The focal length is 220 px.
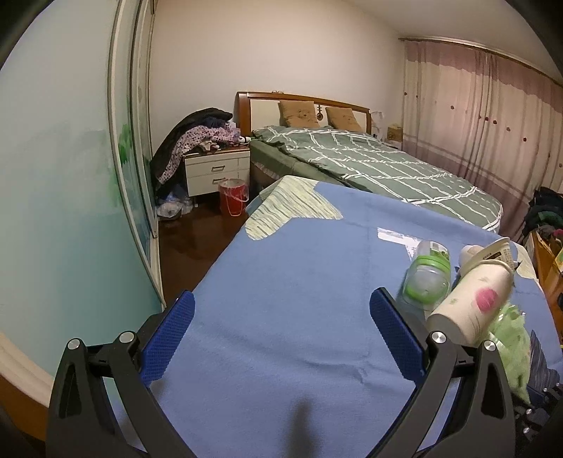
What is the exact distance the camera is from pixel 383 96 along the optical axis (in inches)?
100.66

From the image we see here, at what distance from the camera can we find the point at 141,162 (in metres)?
1.157

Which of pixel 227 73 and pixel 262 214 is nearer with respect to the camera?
pixel 262 214

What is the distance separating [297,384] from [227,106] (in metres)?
2.281

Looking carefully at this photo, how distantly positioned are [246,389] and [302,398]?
4.0 cm

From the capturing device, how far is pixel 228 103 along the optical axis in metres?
1.861

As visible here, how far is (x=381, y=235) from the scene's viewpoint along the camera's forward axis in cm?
29.5

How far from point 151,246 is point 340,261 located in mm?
1450

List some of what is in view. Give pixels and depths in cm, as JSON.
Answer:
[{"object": "white nightstand", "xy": [215, 173], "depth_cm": 175.7}]

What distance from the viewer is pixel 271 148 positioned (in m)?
1.702

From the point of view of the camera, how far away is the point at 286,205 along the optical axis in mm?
343

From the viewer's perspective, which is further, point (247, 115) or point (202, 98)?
point (247, 115)

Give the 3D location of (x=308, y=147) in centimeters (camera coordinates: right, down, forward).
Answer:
(23.8, -67.8, 163.8)

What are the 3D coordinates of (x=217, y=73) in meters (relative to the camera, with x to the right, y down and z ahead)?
(-0.606, -1.554, 1.638)

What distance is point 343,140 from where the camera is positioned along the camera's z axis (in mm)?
2022

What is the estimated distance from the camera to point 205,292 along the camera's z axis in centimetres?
19.7

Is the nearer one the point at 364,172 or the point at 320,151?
the point at 364,172

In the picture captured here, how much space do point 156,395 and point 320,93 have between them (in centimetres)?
282.5
